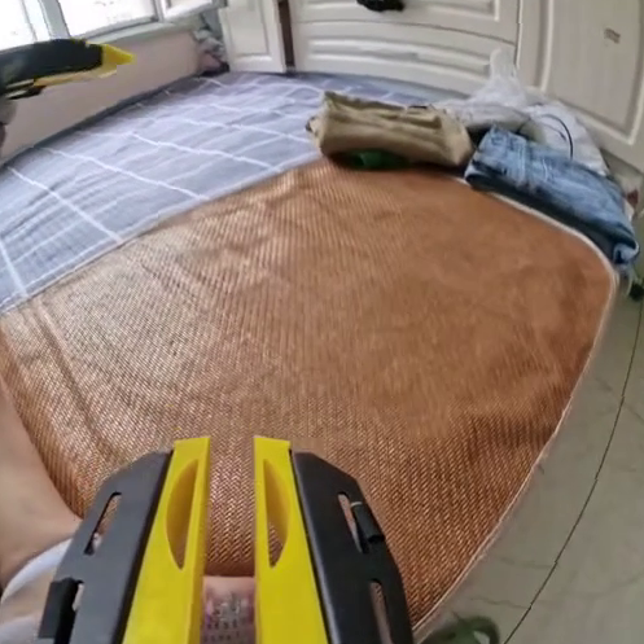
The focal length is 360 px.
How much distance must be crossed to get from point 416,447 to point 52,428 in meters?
0.338

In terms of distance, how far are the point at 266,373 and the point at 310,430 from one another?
7.6cm

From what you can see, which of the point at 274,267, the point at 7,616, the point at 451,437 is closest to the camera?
the point at 7,616

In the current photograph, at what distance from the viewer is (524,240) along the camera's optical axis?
0.573 metres

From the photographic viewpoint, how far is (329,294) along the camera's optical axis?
17.03 inches

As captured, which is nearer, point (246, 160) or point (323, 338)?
point (323, 338)

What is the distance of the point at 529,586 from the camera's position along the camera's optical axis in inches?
22.78

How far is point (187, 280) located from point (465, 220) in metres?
0.444

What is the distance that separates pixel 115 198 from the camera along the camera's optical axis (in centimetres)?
70.0

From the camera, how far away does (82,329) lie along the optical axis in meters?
0.387

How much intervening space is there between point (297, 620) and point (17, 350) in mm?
486

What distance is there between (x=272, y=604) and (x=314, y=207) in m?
0.604

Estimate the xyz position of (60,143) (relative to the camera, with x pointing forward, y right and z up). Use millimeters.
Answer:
(1278, -1029, 872)

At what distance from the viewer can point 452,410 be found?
1.033 ft

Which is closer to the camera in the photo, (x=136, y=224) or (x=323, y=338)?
(x=323, y=338)

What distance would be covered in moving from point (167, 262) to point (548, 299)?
51.5 cm

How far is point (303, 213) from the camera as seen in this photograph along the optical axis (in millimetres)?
593

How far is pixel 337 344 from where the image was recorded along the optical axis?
37.1 cm

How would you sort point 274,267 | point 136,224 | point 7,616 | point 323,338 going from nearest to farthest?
point 7,616 → point 323,338 → point 274,267 → point 136,224

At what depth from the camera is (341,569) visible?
6.5 cm

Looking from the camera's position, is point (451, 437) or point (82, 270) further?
point (82, 270)

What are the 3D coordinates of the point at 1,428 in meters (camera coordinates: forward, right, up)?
(0.228, -0.277, -0.071)

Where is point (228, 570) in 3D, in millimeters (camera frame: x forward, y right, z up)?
(197, -59, -163)
